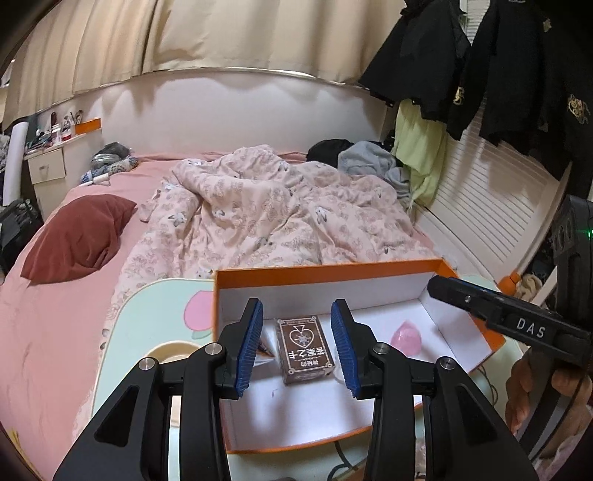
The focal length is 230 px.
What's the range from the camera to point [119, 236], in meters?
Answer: 0.605
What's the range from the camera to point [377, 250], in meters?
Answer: 0.688
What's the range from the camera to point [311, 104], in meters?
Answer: 1.144
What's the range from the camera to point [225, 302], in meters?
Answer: 0.179
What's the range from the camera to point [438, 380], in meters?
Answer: 0.055
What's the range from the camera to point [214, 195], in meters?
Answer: 0.618
